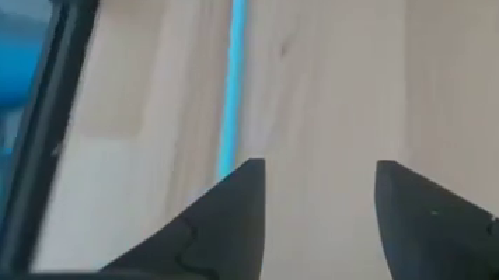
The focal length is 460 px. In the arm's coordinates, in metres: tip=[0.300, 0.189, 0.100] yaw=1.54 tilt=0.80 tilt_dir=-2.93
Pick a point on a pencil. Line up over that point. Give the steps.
Pencil: pixel (234, 67)
Spot straight below the gripper: (366, 243)
Gap right in the image ≈ -0.068 m
Gap up in the image ≈ 0.099 m
Image right, in the arm's axes = (cos(yaw), sin(yaw)) = (cos(1.54), sin(1.54)) = (0.031, 1.000)
Image up, in the arm's axes = (-sin(yaw), cos(yaw)) = (-1.000, 0.031)
Move = gap right · image right + gap up · image up = -0.068 · (0.031, 1.000) + 0.099 · (-1.000, 0.031) = (-0.101, -0.065) m
Goal = tip + move = (0.300, 0.189) + (-0.101, -0.065) = (0.199, 0.124) m
Distance to move = √((-0.101)² + (-0.065)²) = 0.120 m
Lined up before the move (within 0.02 m)? 0.120 ≥ 0.02, so no
